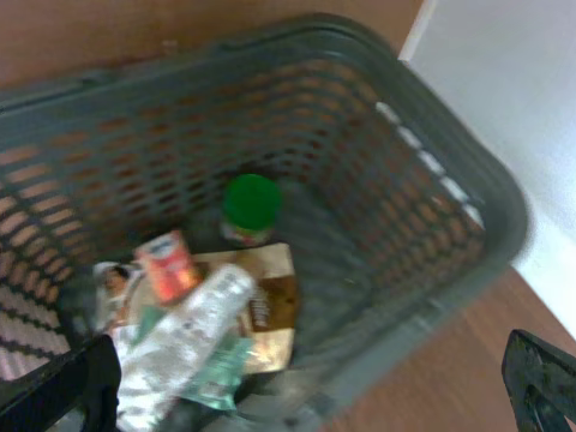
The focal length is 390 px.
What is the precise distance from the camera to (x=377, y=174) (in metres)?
0.453

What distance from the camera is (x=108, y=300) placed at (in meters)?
0.456

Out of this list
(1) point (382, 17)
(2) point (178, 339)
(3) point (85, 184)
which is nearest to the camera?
(3) point (85, 184)

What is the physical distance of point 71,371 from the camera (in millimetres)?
80

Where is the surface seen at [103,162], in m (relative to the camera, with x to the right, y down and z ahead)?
(-0.167, -0.049, 0.365)

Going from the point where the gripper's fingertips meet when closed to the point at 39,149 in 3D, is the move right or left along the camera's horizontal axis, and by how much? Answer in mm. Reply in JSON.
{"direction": "left", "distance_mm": 202}

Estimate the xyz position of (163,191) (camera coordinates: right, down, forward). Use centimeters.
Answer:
(-13.9, -2.8, 44.9)

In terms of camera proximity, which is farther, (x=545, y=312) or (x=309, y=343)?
(x=545, y=312)

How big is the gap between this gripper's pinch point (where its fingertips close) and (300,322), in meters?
0.412

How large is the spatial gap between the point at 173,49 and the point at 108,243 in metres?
0.227

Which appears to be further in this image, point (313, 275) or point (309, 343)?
point (313, 275)

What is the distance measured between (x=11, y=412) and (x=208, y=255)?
445mm

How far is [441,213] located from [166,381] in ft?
1.040

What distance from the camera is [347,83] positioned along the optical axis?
0.423 m

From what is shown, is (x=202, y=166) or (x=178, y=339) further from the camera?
(x=202, y=166)

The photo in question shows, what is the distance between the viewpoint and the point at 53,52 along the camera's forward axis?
35.0cm

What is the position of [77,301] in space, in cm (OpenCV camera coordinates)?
(-24.1, 9.8, 46.0)

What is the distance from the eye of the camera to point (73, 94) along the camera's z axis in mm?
303

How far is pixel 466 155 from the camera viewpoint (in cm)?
34.6

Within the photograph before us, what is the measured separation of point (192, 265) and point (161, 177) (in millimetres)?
112

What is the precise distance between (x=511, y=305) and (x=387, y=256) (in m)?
0.278

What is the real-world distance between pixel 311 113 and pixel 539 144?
0.335 meters

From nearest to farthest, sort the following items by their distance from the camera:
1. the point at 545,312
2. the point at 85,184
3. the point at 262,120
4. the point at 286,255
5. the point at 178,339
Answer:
1. the point at 85,184
2. the point at 178,339
3. the point at 262,120
4. the point at 286,255
5. the point at 545,312

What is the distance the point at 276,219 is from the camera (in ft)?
1.821

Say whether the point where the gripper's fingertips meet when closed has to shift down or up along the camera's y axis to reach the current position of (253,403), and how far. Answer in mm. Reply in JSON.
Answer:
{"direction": "down", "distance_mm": 164}

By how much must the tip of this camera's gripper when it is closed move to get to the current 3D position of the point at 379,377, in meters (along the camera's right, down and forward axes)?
(0.052, 0.066, 0.143)

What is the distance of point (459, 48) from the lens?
57.9 centimetres
